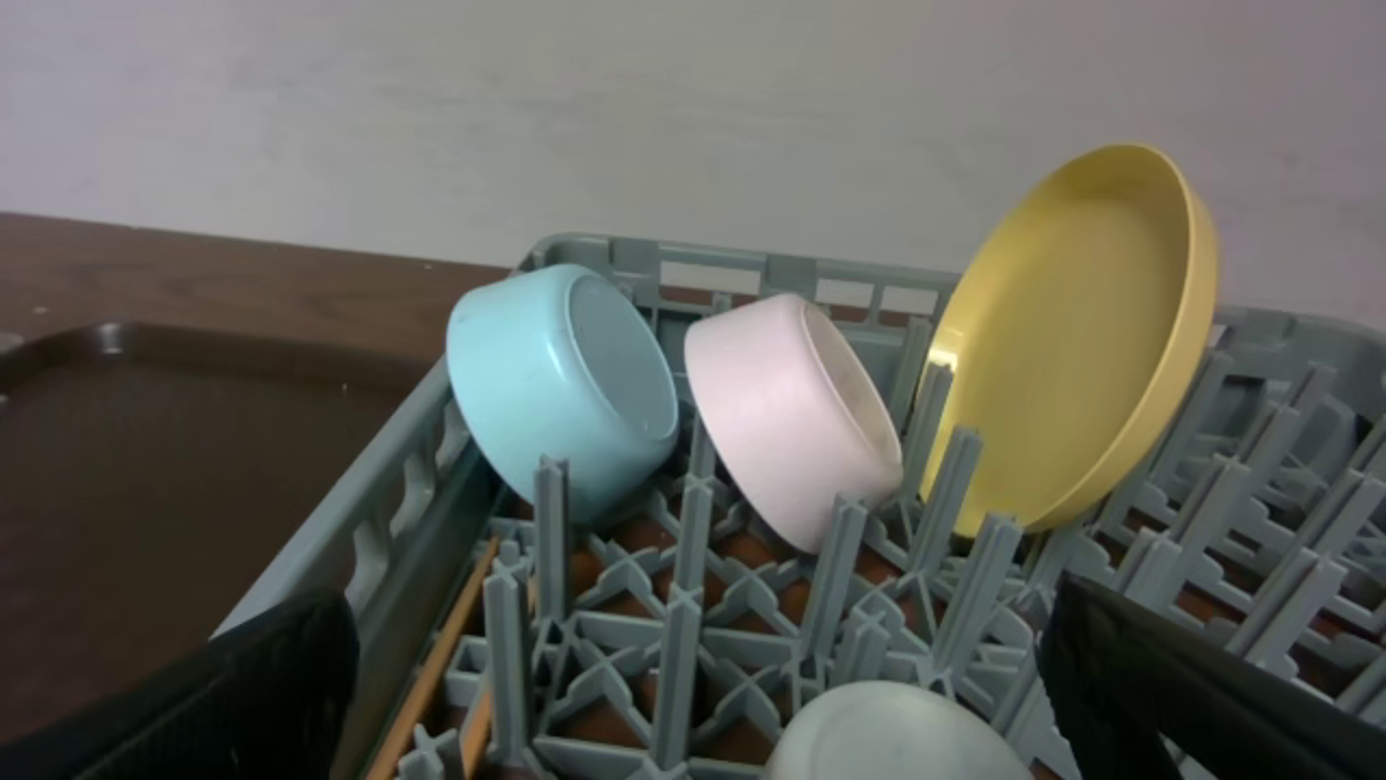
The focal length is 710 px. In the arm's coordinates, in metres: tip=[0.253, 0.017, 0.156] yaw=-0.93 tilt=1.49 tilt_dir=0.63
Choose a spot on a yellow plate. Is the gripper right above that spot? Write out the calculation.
Yellow plate: at (1070, 339)
Going straight down, the gripper lands: below the image
Gap right in the image ≈ 0.187 m
Gap up in the image ≈ 0.240 m
Image right, in the arm's axes = (cos(yaw), sin(yaw)) = (cos(-0.93), sin(-0.93)) = (0.598, -0.802)
Image up, in the arm's axes = (-sin(yaw), cos(yaw)) = (0.802, 0.598)
Move = gap right * image right + gap up * image up = 0.187 * (0.598, -0.802) + 0.240 * (0.802, 0.598) = (0.304, -0.006) m
New position = tip + move = (0.253, 0.017) + (0.304, -0.006) = (0.557, 0.011) m
Distance to move = sqrt(0.304^2 + (-0.006)^2) = 0.304 m
Lined up (within 0.02 m)? 0.304 >= 0.02, so no
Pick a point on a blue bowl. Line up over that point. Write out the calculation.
Blue bowl: at (555, 358)
Going straight down, the gripper lands: below the image
Gap right in the image ≈ -0.049 m
Gap up in the image ≈ 0.177 m
Image right, in the arm's axes = (cos(yaw), sin(yaw)) = (cos(-0.93), sin(-0.93)) = (0.598, -0.802)
Image up, in the arm's axes = (-sin(yaw), cos(yaw)) = (0.802, 0.598)
Move = gap right * image right + gap up * image up = -0.049 * (0.598, -0.802) + 0.177 * (0.802, 0.598) = (0.113, 0.145) m
New position = tip + move = (0.253, 0.017) + (0.113, 0.145) = (0.366, 0.162) m
Distance to move = sqrt(0.113^2 + 0.145^2) = 0.184 m
Lined up already (within 0.02 m)? 0.184 >= 0.02, so no
